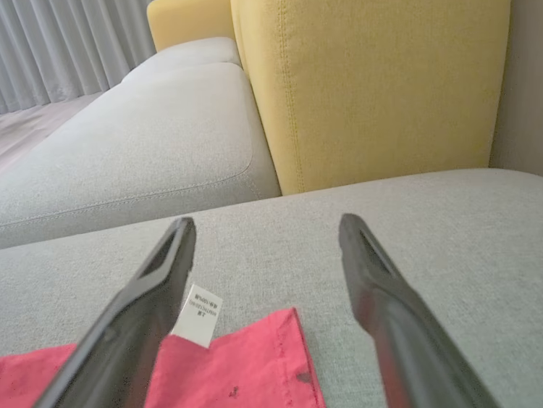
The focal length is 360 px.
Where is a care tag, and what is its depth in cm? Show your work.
Pixel: (199, 315)
Opposite edges: (189, 339), (209, 292)
Apparent size = sqrt((209 - 189)**2 + (339 - 292)**2) = 51 px
True size ~ 3.0 cm
Depth = focal length * true size / apparent size = 360 * 3.0 / 51 = 21.2 cm
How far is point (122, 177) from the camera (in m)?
0.57
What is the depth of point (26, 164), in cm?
68.3
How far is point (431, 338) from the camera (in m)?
0.07
